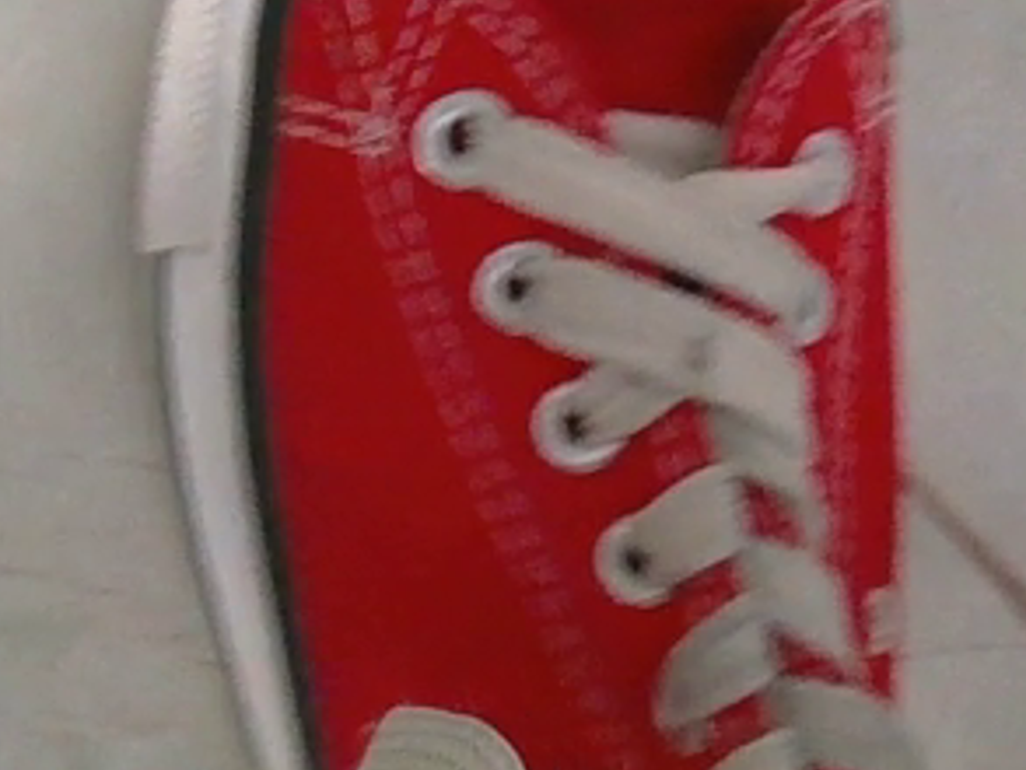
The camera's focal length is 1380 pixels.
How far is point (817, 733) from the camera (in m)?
0.134
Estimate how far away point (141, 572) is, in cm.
16.3
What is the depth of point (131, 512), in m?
0.162
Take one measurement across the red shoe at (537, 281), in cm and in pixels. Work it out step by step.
Actual size ≈ 8.7 cm
Edges: (162, 323), (890, 243)
Apparent size = √((890 − 162)² + (323 − 243)²) = 732 px
